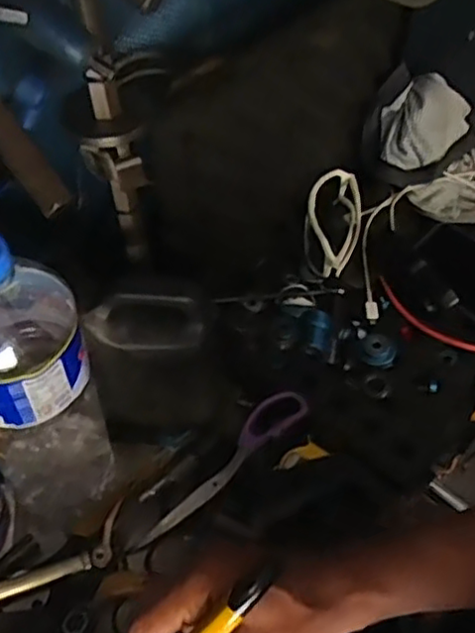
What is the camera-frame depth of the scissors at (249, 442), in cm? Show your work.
Opposite edges: (132, 551), (304, 398)
Physical size across the line of sight ~ 20.4 cm
Apparent size = sqrt((304 - 132)**2 + (551 - 398)**2) = 230 px
Focal length ~ 670 px
Depth = focal length * physical size / apparent size = 670 * 20.4 / 230 = 59.4 cm
